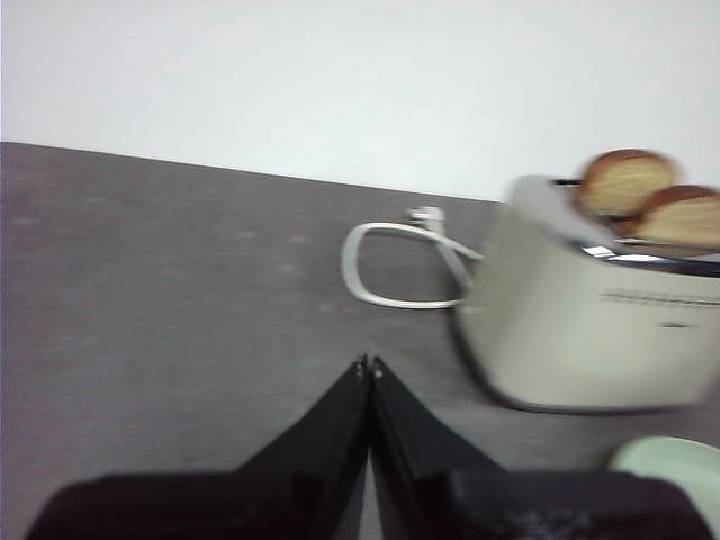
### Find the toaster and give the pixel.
(x=586, y=325)

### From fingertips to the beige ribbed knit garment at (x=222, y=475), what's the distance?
I don't see a beige ribbed knit garment.

